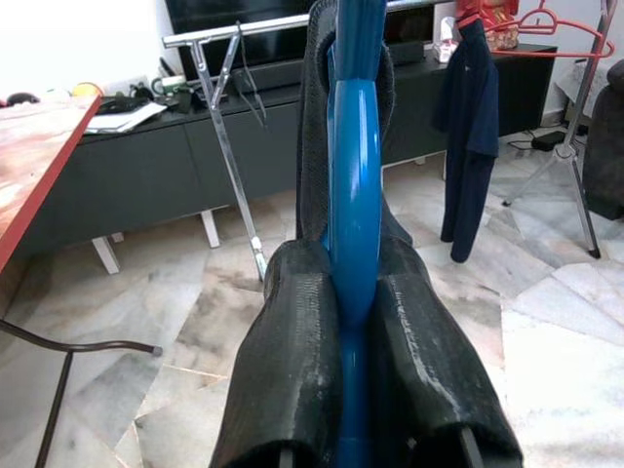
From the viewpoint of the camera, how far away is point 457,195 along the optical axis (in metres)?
1.120

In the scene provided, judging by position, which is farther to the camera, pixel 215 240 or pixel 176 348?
pixel 215 240

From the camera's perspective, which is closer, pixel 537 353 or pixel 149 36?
pixel 537 353

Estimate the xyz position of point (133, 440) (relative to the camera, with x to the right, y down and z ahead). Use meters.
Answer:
(-0.401, 0.470, 0.890)

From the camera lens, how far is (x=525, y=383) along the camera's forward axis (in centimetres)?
91.3

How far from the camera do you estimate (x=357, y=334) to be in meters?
0.071

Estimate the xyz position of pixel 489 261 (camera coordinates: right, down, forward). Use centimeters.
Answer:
(55.6, 9.5, 123.8)

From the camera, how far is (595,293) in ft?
3.609

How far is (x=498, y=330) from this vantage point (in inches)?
40.72

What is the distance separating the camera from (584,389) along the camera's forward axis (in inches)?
35.02

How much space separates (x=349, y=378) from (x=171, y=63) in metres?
1.527

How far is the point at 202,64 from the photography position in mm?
800

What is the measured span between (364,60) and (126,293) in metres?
1.353

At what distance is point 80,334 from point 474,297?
3.720 ft

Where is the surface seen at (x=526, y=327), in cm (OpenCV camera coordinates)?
(56.0, 25.1, 103.3)

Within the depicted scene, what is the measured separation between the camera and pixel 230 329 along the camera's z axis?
111.9 centimetres

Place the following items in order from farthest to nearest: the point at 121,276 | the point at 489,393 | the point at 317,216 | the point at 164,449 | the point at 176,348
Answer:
the point at 121,276, the point at 176,348, the point at 164,449, the point at 317,216, the point at 489,393

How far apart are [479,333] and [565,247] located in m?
0.492

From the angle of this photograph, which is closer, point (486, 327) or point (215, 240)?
point (486, 327)

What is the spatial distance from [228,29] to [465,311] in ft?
2.981

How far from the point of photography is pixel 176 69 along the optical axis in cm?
139.2

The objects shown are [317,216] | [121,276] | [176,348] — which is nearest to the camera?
[317,216]

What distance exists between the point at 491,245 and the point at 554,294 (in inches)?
9.81
